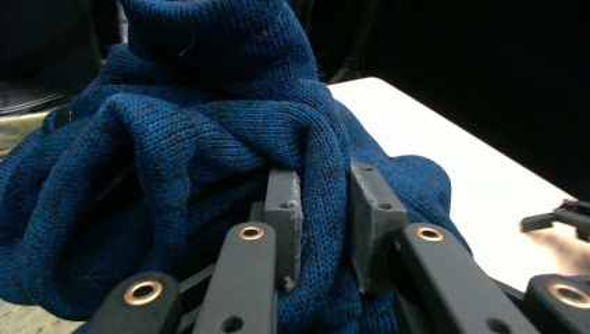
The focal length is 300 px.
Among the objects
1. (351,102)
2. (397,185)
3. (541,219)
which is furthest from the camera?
(351,102)

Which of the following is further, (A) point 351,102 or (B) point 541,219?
(A) point 351,102

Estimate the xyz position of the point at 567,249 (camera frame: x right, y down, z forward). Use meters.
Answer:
(0.407, 0.124, 0.450)

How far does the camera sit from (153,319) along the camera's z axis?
0.05 meters

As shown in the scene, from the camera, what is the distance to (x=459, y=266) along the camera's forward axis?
6.2 cm

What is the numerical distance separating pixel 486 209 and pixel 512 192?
0.10 m

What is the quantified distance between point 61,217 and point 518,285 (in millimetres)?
474

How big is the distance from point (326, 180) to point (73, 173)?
0.07 meters

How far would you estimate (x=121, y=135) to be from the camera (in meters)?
0.08

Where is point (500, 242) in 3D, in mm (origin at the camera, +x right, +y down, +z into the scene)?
(295, 109, 431)

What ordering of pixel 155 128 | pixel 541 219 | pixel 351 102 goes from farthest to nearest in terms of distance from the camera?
pixel 351 102, pixel 541 219, pixel 155 128

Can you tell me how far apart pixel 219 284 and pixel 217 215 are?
4.5 centimetres

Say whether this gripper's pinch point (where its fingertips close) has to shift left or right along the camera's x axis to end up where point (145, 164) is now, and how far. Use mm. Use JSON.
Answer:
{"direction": "left", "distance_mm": 48}

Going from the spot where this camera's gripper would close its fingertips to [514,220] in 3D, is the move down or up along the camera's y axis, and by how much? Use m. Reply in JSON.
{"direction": "down", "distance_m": 0.077}

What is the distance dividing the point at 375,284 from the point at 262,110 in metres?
0.06

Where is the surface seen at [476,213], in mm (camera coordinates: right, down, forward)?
(283, 72, 468)

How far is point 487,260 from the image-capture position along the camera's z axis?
15.69 inches

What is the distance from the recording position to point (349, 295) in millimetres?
86

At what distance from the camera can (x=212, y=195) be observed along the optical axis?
9.9 centimetres

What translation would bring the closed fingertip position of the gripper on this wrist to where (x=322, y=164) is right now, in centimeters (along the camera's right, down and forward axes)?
(-0.1, -0.8, -2.2)

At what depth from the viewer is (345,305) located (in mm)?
85

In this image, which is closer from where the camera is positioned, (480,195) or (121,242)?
(121,242)

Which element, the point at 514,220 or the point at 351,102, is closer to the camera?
the point at 514,220

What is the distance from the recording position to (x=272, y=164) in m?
0.10

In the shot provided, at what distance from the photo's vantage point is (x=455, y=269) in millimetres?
61

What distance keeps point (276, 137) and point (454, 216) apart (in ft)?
1.45

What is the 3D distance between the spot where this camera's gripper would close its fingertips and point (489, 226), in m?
0.45
